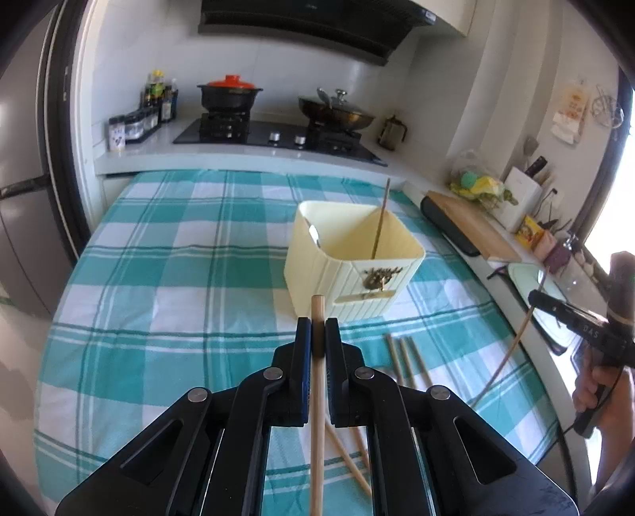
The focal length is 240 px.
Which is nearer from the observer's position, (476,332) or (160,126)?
(476,332)

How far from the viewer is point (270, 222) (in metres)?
0.492

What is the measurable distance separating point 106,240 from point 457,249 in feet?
2.687

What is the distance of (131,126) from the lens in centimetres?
52.3

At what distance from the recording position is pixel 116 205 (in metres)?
0.416

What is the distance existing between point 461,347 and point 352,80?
1.235 meters

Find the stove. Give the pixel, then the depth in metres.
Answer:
(278, 135), 0.722 metres

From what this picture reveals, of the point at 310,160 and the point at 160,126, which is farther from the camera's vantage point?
the point at 160,126

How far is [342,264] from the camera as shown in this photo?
258mm

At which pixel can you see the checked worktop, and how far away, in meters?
[167, 302], 0.297 meters

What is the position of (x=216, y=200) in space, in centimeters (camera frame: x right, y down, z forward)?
(-22.3, -14.0, 50.8)

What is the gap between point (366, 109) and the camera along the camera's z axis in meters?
1.101

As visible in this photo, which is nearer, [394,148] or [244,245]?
[244,245]

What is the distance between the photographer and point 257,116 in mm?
1005

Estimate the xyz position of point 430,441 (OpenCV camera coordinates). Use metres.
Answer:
(0.033, 0.051, 0.050)

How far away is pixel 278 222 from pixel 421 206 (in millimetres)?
469

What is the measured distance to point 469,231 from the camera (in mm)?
561

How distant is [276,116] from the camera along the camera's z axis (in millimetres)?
1034

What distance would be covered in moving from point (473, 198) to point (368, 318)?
0.794 metres
